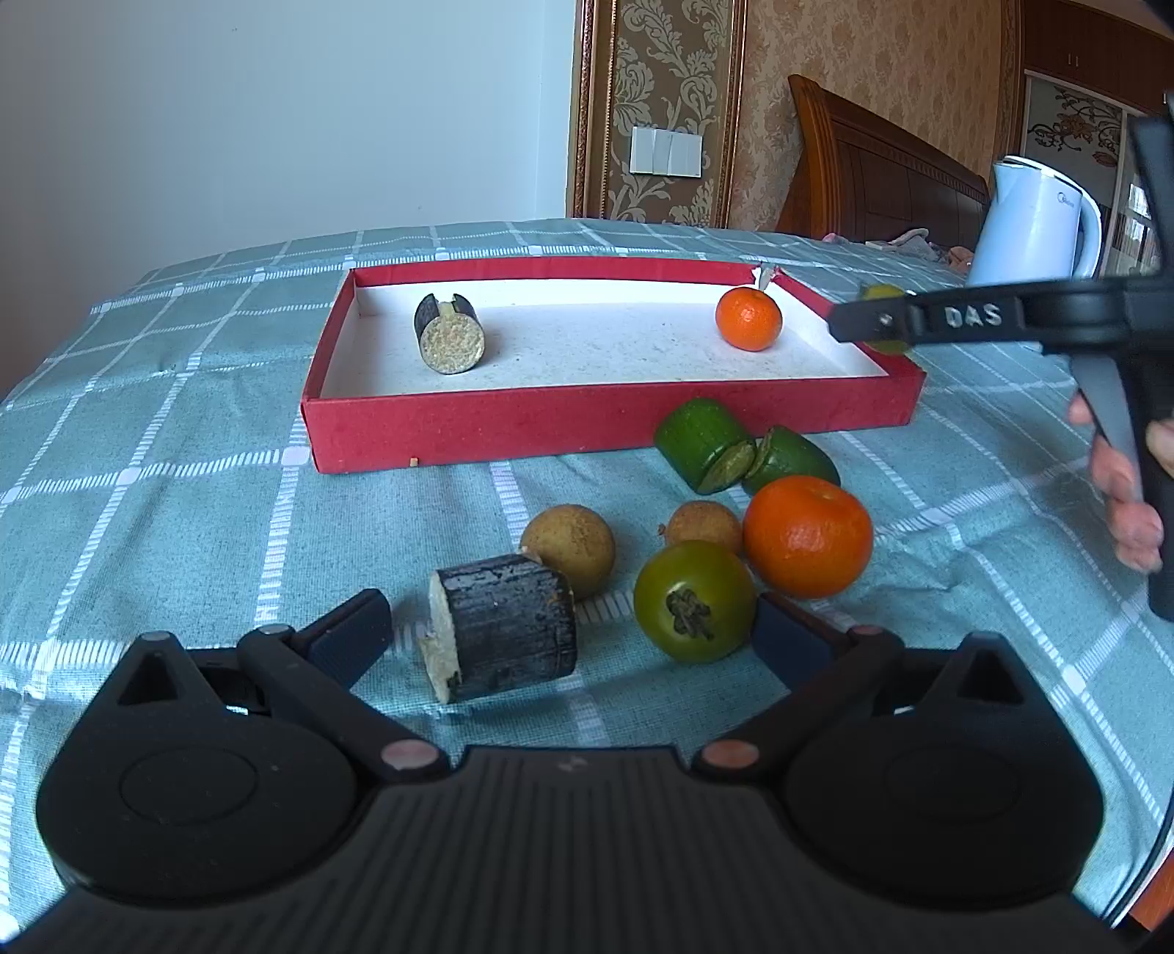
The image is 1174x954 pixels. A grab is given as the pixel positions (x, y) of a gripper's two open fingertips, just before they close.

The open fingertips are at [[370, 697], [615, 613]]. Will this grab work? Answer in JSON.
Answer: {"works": true}

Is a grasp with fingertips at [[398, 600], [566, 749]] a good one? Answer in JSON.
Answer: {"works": true}

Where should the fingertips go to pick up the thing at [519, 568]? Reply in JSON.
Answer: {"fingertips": [[377, 682], [608, 616]]}

